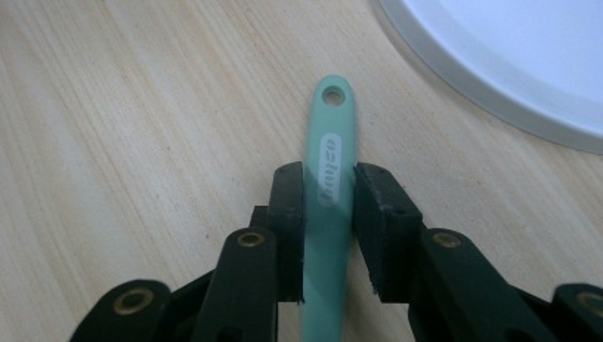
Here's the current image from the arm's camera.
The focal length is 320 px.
Query: Please compare the teal utensil handle at (328,150) and the point at (82,151) and say which is nearer to the camera. Answer in a sentence.
Result: Of the teal utensil handle at (328,150) and the point at (82,151), the shallower in depth is the teal utensil handle at (328,150).
Query: Can you tell how far the point at (362,307) is from the camera? Answer in a sentence.
Result: As far as I can tell, the point at (362,307) is 10.7 centimeters from the camera.
Query: Report the depth value at the point at (566,80). Answer in a sentence.
Result: From the viewpoint of this photo, the point at (566,80) is 10.6 centimeters away.
Query: How far is the point at (297,6) from where the picture was taken? Answer in a sentence.
Result: The photo places the point at (297,6) at a depth of 12.6 centimeters.
